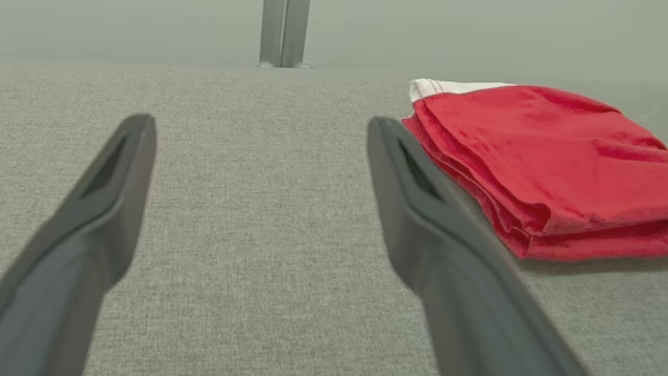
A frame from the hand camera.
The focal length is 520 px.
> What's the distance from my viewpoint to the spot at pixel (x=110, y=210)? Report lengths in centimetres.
Its depth is about 7.6 cm.
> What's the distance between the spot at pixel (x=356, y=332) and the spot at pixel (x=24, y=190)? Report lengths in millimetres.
Around 213 mm, point to point.
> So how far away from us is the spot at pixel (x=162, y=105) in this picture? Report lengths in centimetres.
Maybe 40.3 cm.
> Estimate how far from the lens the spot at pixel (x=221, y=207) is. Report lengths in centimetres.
31.2 cm, roughly.
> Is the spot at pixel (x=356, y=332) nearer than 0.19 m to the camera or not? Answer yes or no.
No.
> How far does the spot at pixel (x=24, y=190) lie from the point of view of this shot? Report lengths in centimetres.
I'd say 29.6 cm.
